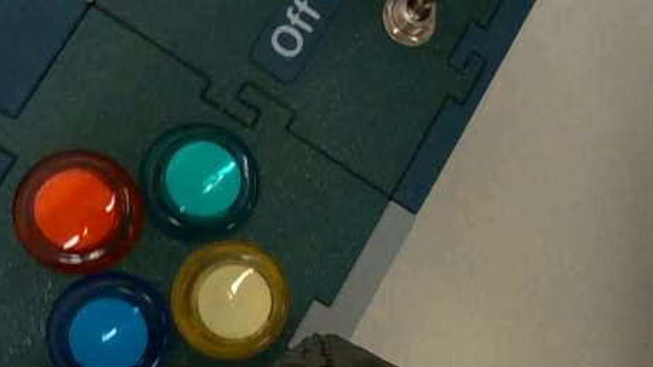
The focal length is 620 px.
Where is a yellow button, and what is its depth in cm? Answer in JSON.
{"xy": [235, 302], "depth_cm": 16.7}
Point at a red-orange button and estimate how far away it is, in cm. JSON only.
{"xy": [79, 210], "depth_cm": 15.7}
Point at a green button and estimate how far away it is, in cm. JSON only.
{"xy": [202, 180], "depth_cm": 16.3}
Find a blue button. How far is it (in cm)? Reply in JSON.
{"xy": [107, 333], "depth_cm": 15.9}
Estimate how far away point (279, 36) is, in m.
0.17
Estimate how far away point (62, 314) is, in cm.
15.9
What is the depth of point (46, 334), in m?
0.16
